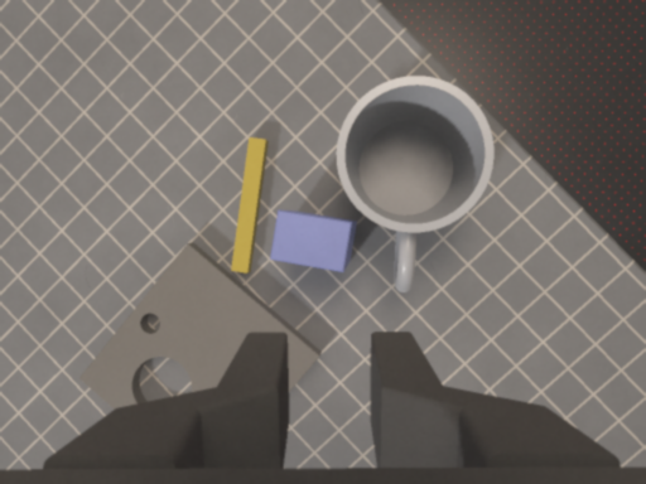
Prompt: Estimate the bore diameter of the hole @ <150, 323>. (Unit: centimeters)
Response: 1.5 centimeters.

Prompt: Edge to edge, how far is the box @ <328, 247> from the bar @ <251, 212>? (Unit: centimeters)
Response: 2.7 centimeters.

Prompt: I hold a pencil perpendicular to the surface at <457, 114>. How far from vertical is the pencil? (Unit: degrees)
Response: 87°.

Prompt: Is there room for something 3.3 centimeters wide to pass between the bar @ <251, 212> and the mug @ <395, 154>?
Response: Yes.

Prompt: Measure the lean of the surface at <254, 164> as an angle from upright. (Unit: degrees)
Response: 89°.

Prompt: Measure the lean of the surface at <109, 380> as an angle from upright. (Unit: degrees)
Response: 90°.

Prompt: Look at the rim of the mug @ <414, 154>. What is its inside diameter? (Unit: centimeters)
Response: 7.5 centimeters.

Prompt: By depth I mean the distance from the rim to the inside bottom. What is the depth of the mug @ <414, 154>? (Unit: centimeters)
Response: 8.7 centimeters.

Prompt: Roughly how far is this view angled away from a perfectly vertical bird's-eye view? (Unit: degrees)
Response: 6°.

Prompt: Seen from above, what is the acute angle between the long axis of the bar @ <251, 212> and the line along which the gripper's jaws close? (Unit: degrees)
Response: 81°.

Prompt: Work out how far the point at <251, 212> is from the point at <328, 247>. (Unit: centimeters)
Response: 9.5 centimeters.

